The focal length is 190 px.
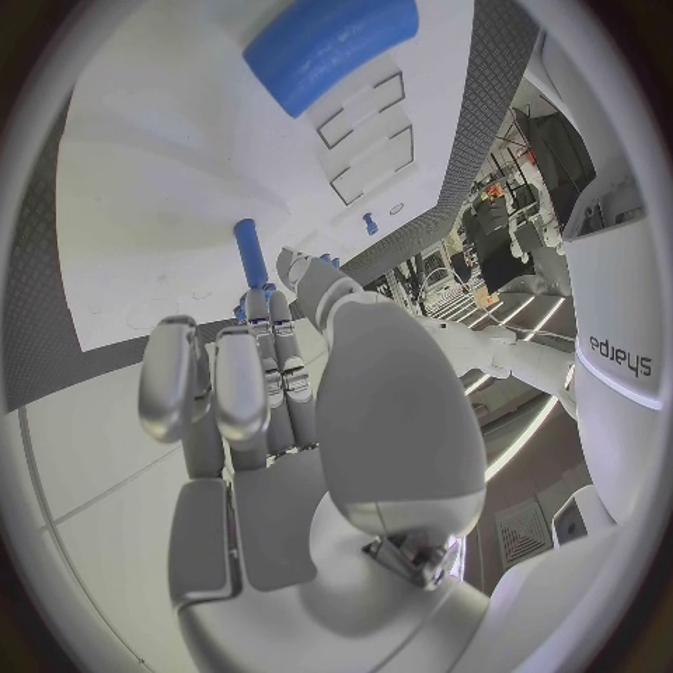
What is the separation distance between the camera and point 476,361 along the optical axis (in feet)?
1.257

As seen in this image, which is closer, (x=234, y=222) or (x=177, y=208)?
(x=177, y=208)

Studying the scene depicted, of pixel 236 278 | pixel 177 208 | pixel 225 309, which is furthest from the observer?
pixel 225 309

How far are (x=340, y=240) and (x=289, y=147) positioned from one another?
15.9 cm

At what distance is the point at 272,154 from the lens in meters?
0.095

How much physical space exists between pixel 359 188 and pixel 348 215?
0.062m

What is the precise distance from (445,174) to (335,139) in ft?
0.644

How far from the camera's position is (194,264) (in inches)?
5.21

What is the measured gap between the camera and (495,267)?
195.4 centimetres

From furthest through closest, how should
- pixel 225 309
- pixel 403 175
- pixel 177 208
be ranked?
pixel 225 309, pixel 403 175, pixel 177 208

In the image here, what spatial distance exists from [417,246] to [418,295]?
0.287m

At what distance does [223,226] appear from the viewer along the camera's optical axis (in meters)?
0.118

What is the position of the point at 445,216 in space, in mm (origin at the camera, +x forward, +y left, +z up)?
(362, -272, 224)

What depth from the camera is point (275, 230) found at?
15.6cm

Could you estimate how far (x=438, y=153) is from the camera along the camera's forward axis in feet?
0.482

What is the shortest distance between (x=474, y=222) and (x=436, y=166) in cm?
201.0

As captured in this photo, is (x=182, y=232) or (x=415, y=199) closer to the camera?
(x=182, y=232)

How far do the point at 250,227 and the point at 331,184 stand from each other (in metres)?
0.065

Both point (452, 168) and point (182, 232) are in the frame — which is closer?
point (182, 232)

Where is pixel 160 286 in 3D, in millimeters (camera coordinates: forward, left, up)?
(125, 148, 34)

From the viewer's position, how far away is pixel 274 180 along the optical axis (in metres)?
0.114

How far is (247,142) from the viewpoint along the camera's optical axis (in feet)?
0.258

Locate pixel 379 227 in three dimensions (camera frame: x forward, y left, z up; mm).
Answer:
(270, -78, 134)
